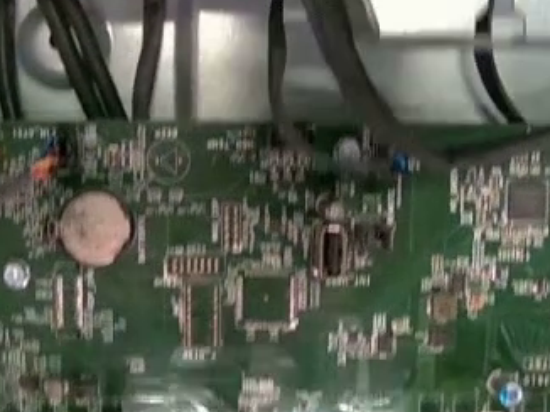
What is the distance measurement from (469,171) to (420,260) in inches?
1.14

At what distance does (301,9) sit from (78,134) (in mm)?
76

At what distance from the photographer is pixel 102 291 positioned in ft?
0.621

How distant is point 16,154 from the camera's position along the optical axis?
0.184 m

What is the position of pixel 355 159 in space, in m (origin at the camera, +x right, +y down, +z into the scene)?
(0.022, -0.013, 0.193)

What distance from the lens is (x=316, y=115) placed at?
7.85 inches

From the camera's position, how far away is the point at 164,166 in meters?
0.189

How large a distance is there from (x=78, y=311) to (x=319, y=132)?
86 millimetres

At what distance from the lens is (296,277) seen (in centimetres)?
19.5

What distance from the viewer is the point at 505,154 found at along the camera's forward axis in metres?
0.189

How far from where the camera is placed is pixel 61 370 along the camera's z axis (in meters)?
0.190

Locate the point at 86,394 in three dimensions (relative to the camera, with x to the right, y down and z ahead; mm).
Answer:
(-55, 55, 191)

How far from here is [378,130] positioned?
0.145 m

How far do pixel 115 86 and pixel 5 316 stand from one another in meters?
0.075

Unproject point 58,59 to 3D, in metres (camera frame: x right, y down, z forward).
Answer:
(-0.066, -0.044, 0.198)

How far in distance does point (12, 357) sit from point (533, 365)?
0.500ft

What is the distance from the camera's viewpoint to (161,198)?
7.46 inches

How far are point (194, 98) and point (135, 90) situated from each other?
0.018 meters
